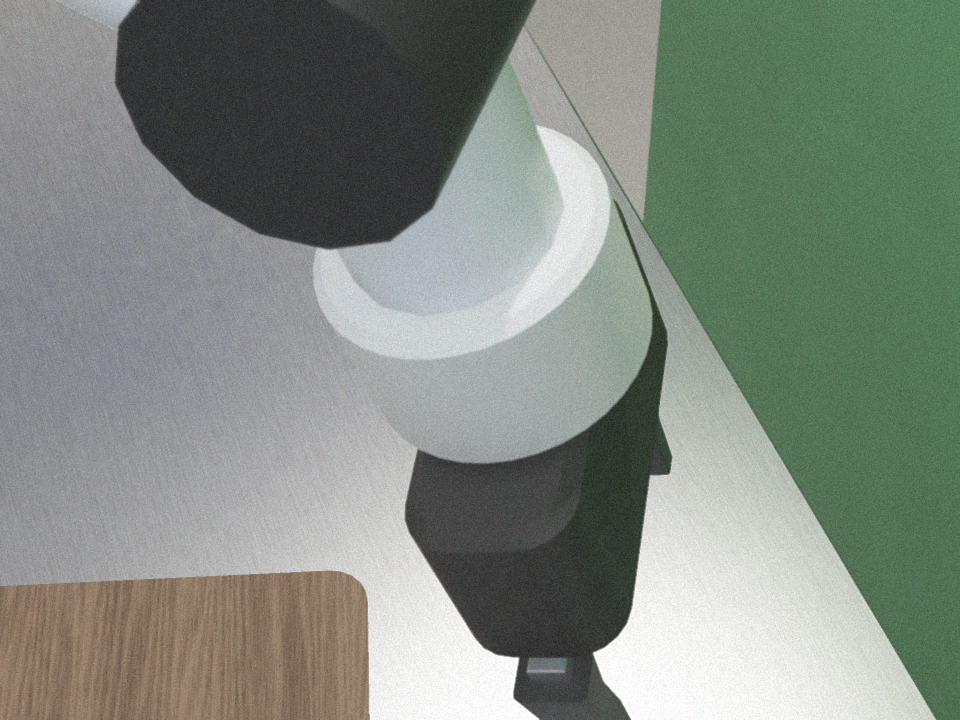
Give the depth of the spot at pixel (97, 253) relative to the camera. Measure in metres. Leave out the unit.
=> 0.803
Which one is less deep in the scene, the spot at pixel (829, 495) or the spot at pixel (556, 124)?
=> spot at pixel (556, 124)
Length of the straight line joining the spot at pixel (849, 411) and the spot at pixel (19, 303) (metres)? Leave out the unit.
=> 0.438
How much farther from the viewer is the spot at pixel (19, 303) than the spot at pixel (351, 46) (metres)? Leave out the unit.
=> 0.444
